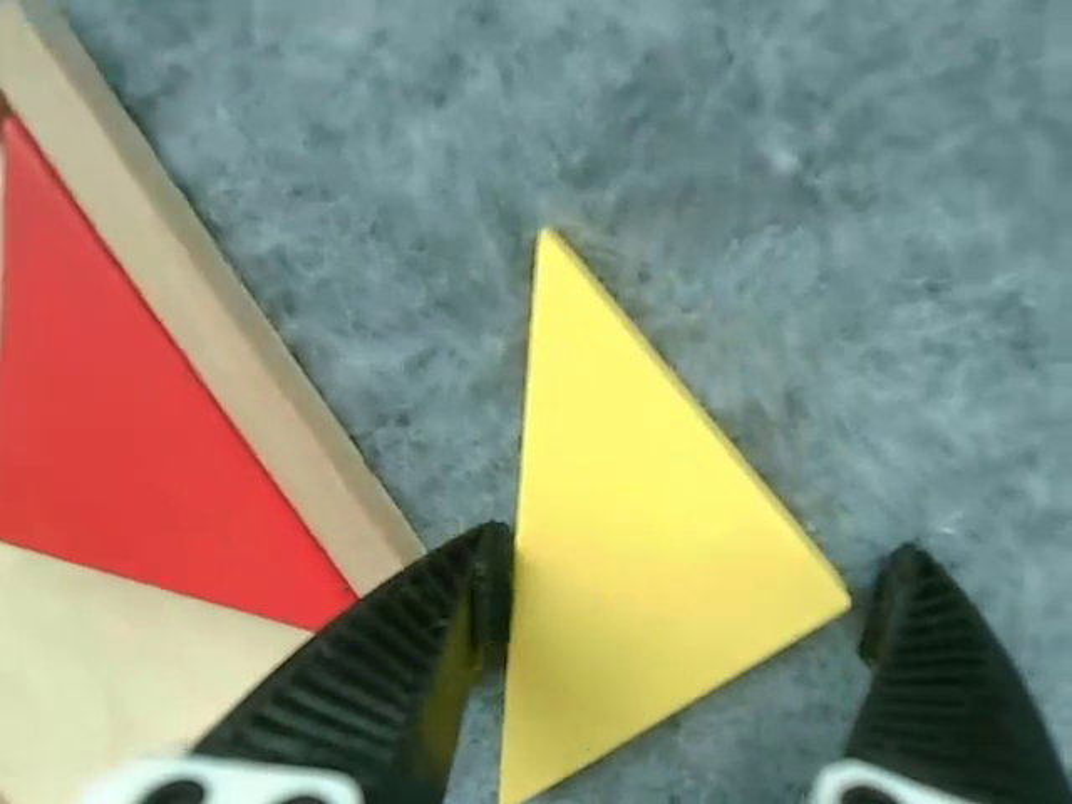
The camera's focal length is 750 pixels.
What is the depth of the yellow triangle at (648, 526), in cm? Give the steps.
Physical span ≈ 4.1 cm
Edge pixels: (518, 517), (807, 537)
Apparent span = √((807 − 518)² + (537 − 517)²) = 290 px
Distance = focal length × physical span ÷ apparent span = 750 × 4.1 ÷ 290 = 10.6 cm
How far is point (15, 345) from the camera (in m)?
0.114
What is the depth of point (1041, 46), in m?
0.089
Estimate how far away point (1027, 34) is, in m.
0.089
